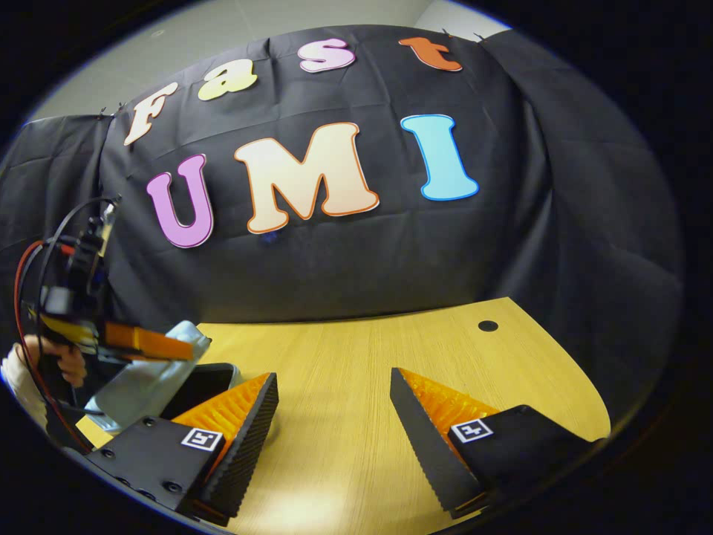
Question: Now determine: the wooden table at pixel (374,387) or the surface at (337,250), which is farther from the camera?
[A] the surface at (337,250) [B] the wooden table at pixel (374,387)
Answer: A

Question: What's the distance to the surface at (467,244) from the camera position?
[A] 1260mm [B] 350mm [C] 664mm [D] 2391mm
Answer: C

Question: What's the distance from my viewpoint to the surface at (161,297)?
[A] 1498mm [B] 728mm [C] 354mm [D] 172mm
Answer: B

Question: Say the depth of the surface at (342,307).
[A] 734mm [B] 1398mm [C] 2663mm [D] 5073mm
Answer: A

